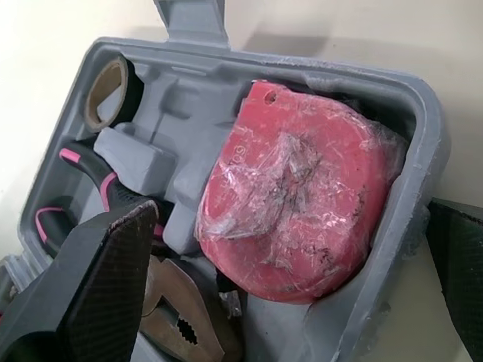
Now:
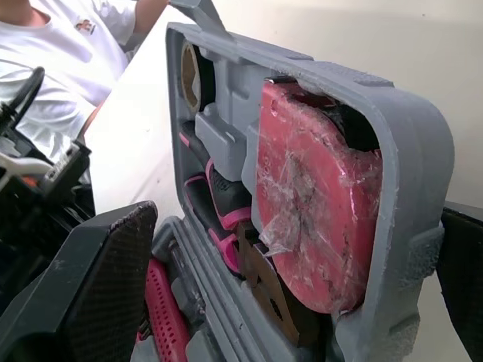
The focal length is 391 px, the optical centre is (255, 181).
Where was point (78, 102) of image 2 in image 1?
out of view
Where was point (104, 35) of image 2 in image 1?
out of view
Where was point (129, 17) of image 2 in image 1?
out of view
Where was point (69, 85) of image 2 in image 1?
out of view
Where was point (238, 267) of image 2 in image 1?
hidden
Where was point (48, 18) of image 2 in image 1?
out of view
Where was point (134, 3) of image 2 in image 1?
out of view
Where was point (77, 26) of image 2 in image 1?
out of view
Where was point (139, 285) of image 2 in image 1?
on the gripper
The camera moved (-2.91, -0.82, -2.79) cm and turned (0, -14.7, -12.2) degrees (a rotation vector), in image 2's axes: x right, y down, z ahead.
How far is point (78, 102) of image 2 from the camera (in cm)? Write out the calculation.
Match in image 1: out of view, so can't triangulate
Depth ~ 89.3 cm
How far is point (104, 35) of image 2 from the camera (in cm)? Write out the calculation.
Match in image 1: out of view, so can't triangulate
Depth ~ 95.8 cm
